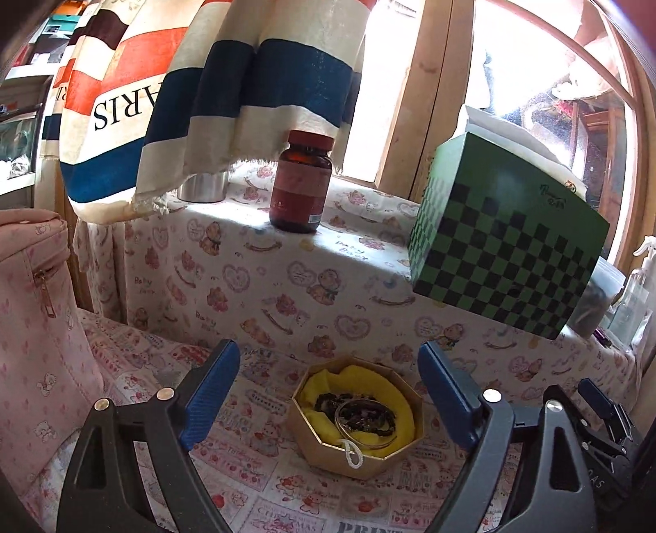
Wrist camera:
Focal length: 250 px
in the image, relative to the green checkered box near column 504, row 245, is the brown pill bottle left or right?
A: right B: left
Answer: B
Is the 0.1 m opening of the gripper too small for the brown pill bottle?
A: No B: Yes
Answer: A
